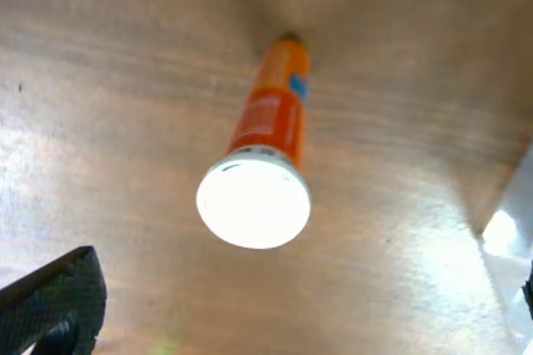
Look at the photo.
If the jaws kept going straight ahead, would they pass within 4.9 cm of the container at (254, 195)? Format: JSON
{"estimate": true}
What is the forward (approach-axis) distance from the jaw tips to the container at (254, 195) in centimetres? Format: JSON
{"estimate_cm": 4.0}
